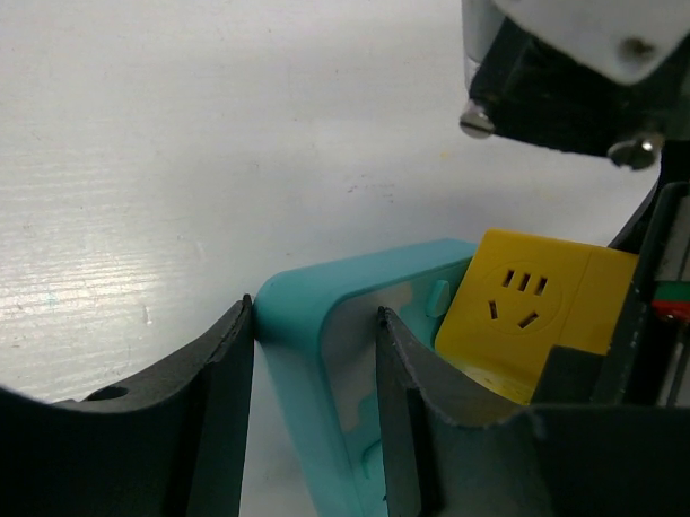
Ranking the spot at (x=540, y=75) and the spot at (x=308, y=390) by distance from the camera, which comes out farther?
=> the spot at (x=308, y=390)
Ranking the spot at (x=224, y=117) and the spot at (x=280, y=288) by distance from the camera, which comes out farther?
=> the spot at (x=224, y=117)
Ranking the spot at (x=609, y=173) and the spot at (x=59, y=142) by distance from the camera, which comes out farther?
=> the spot at (x=609, y=173)
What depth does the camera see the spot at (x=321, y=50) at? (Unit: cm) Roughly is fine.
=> about 23 centimetres
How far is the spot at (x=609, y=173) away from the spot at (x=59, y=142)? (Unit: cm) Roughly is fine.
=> about 32 centimetres
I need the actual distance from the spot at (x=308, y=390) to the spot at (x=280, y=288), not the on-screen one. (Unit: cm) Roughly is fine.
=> about 4 centimetres
